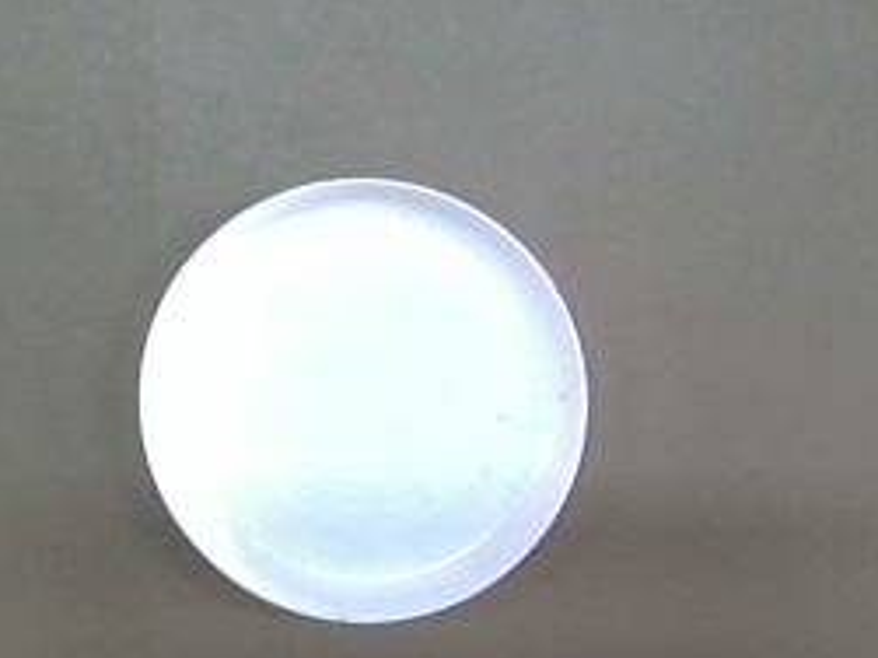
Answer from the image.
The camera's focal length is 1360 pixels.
the round white plate seen at column 358, row 383 camera distance (centimetres) ... 57.6
the round white plate seen at column 358, row 383 - width (centimetres) ... 18.5
